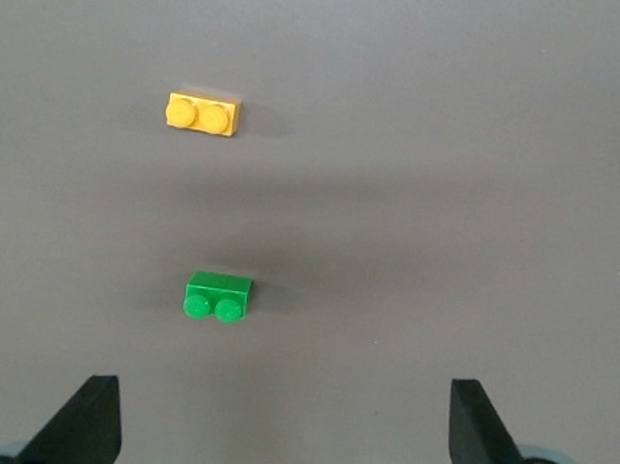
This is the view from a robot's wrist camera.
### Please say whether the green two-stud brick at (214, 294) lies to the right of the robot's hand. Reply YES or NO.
NO

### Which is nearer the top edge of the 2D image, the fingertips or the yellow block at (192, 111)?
the yellow block at (192, 111)

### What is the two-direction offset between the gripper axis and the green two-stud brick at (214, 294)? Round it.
left: 0.10 m, down: 0.09 m

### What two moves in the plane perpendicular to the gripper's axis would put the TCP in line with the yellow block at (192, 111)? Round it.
left: 0.11 m, up: 0.09 m

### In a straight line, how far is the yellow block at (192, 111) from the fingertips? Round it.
around 0.40 m

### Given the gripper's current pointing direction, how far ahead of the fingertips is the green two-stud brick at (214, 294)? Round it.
around 0.40 m

